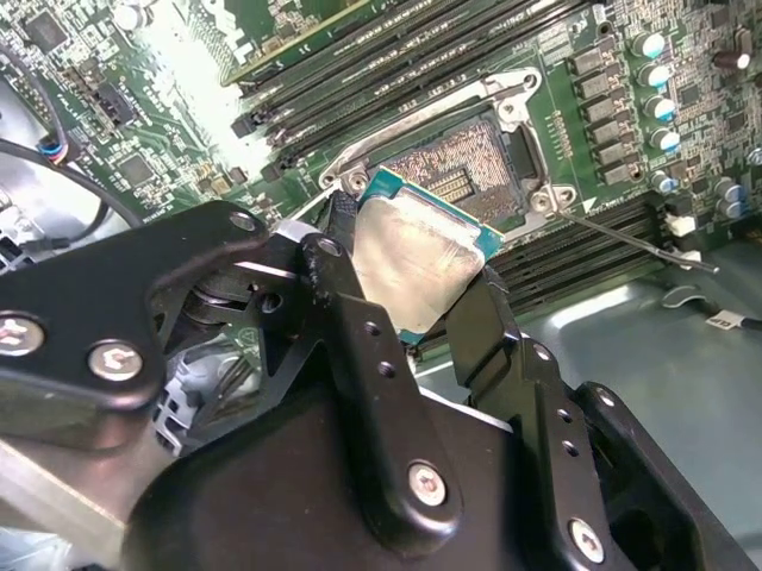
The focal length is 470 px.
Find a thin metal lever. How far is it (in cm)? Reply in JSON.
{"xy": [632, 240], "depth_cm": 22.4}
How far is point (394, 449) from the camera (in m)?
0.064
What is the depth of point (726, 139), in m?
0.204
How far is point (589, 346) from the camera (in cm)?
23.0
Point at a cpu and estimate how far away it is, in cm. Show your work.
Location: (419, 256)
Edges: (357, 203), (460, 295)
Size in the image = √((460 - 357)² + (295 - 203)²) = 138 px
True size ≈ 4.4 cm
Distance = focal length × true size / size in the image = 470 × 4.4 / 138 = 15.0 cm
